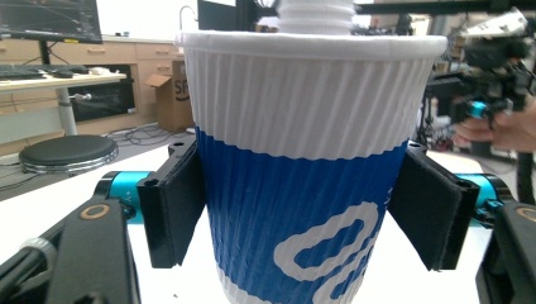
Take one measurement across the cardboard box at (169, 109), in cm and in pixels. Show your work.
Actual size ≈ 51.4 cm
Edges: (165, 76), (173, 131)
Size in pixels = √((173 - 165)² + (131 - 76)²) = 56 px
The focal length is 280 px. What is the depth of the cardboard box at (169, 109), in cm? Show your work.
Distance = focal length · actual size / size in pixels = 280 · 51.4 / 56 = 257.0 cm
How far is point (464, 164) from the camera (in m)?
0.531
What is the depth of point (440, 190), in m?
0.064
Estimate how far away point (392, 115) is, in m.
0.055
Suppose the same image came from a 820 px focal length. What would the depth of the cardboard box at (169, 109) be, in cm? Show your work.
Distance = focal length · actual size / size in pixels = 820 · 51.4 / 56 = 752.6 cm
